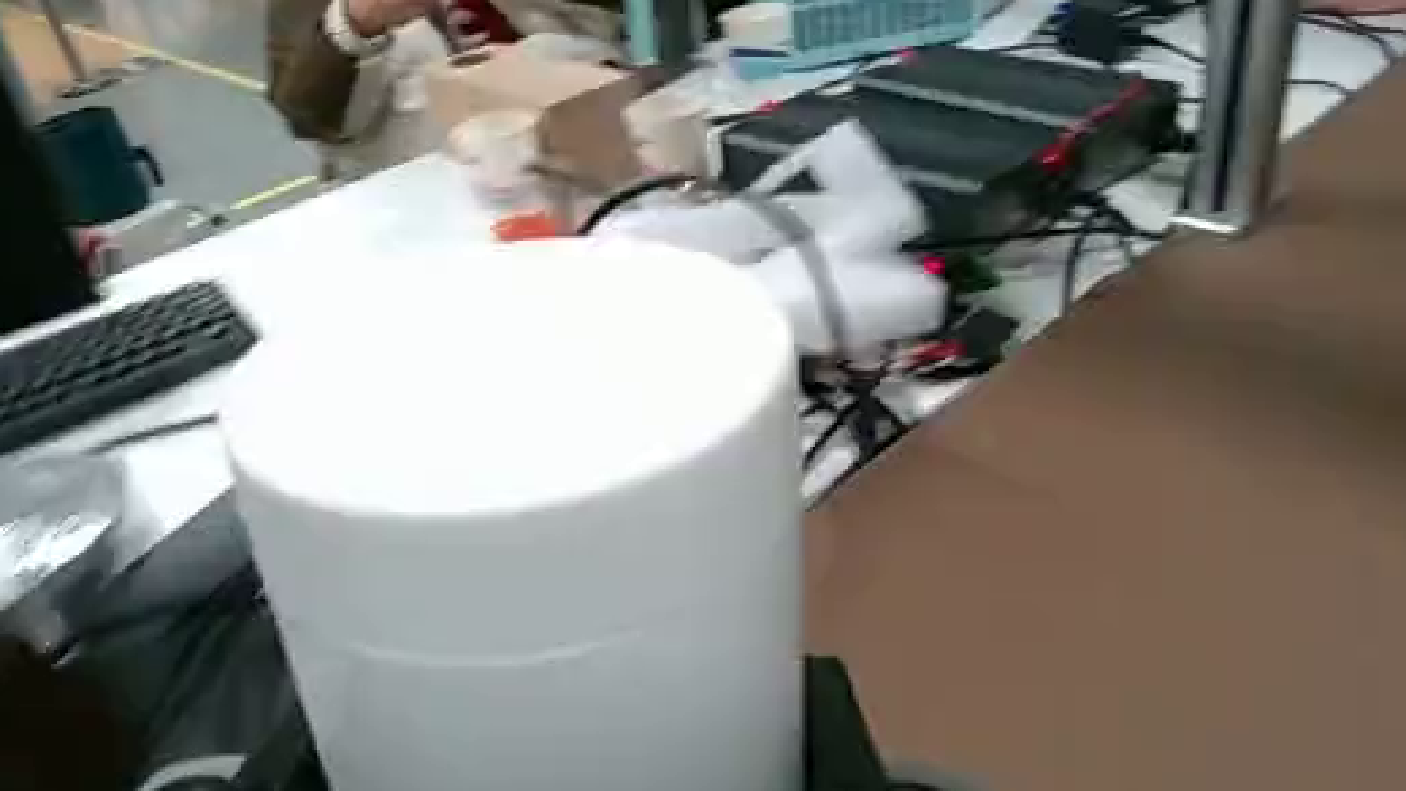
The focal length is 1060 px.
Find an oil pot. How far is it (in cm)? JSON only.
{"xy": [518, 583], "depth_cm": 8.3}
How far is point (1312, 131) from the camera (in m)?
0.815
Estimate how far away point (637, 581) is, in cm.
8.6
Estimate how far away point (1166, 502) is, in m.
0.492
